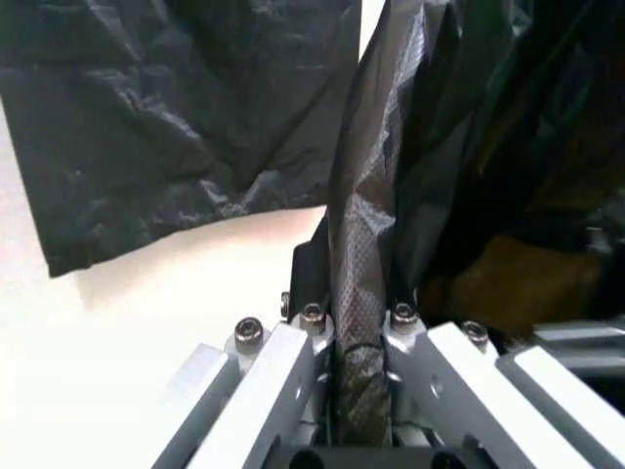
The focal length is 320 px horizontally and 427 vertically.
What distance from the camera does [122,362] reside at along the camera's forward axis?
372 millimetres

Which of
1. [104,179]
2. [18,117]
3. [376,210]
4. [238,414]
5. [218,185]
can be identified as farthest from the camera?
[218,185]

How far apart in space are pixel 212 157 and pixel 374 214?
0.279 metres

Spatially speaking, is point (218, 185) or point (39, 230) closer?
point (39, 230)

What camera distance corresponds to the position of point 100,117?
257 mm

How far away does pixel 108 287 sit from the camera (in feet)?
1.114

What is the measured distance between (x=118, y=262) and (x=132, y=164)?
9.5 centimetres

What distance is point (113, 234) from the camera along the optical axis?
0.286m

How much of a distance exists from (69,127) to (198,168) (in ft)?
0.369

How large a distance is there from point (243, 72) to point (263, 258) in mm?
180

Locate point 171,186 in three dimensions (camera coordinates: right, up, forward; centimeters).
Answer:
(-13.9, 3.7, 31.6)

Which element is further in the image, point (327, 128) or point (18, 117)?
point (327, 128)

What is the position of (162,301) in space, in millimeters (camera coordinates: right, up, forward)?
(-175, -58, 374)

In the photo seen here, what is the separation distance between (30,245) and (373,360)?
349 millimetres

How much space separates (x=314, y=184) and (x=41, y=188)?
26.4 centimetres

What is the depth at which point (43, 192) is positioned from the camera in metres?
0.239

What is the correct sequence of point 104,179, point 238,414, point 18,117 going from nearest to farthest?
point 238,414, point 18,117, point 104,179

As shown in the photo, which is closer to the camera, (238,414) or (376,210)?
(238,414)

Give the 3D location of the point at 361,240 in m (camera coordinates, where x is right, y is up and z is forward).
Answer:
(0.015, -0.001, 0.090)

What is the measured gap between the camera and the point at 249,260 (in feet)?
1.370

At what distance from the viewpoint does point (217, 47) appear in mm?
304

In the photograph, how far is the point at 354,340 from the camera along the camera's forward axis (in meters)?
0.087

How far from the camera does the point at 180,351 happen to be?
402 mm
